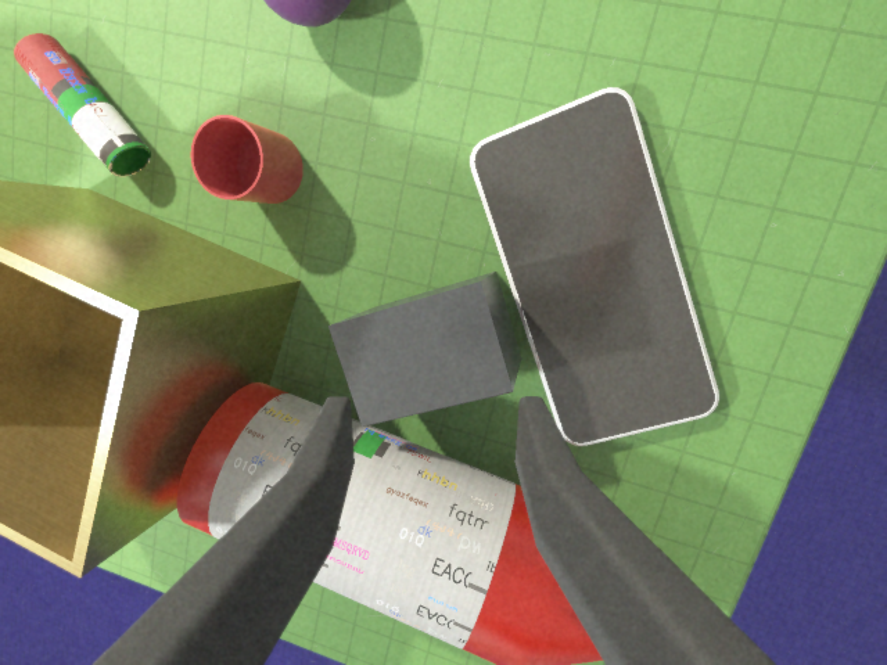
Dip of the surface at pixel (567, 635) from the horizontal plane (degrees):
28
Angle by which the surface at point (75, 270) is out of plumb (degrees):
0
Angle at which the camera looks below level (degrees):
74
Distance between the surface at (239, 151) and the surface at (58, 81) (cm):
8.8
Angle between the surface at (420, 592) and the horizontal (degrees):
2
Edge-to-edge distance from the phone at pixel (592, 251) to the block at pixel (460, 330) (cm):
0.5
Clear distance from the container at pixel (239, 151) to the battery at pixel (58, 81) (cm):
4.6
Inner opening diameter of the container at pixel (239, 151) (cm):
3.1
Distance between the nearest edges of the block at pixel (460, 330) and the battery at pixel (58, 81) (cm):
13.5
